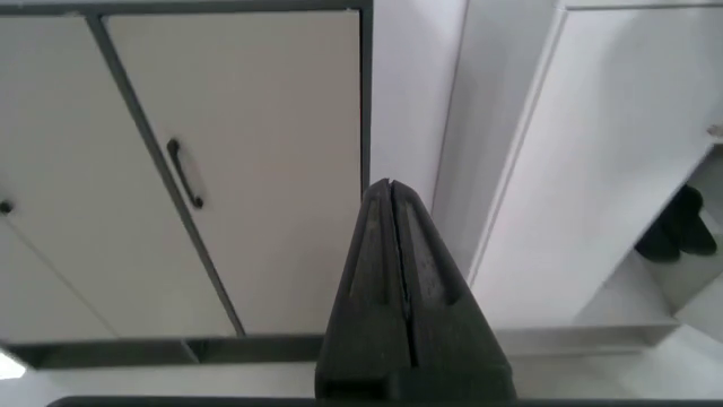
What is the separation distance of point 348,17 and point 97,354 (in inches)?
35.97

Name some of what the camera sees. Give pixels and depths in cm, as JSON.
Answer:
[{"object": "white cabinet", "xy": [588, 170], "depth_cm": 45.6}, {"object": "cabinet door", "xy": [250, 135], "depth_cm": 40.5}]

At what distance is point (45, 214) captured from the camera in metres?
0.49

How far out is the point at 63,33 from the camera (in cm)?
33.1

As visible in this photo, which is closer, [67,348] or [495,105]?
[495,105]

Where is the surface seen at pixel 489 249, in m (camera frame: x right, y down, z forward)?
(0.197, 0.059, 0.563)

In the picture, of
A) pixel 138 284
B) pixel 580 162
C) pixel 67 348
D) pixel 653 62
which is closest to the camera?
pixel 653 62

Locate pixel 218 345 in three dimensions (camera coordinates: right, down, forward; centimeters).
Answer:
(-31.7, 30.6, 84.8)

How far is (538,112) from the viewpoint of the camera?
15.43 inches

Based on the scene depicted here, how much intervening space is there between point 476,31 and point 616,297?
66.0cm

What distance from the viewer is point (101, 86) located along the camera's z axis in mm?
365

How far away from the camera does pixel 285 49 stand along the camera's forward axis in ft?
1.11

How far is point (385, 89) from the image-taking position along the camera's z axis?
26.38 inches

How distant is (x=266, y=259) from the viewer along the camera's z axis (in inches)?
22.19

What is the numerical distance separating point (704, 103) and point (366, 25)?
1.219ft

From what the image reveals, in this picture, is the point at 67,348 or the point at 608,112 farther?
the point at 67,348

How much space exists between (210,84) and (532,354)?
0.88m

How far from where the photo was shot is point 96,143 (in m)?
0.41
